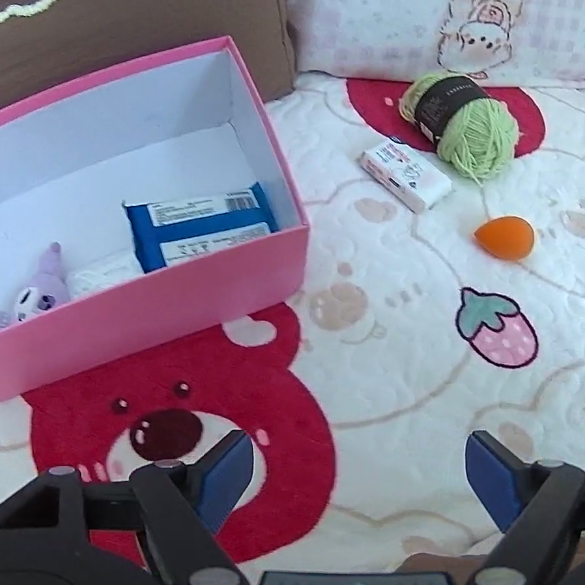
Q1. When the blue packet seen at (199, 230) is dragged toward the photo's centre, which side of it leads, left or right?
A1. right

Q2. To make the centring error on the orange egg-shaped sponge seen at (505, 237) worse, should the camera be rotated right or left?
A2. left

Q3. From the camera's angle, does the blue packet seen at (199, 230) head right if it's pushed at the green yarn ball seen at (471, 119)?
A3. yes

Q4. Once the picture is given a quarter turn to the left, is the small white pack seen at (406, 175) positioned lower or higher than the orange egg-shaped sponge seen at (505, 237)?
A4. lower

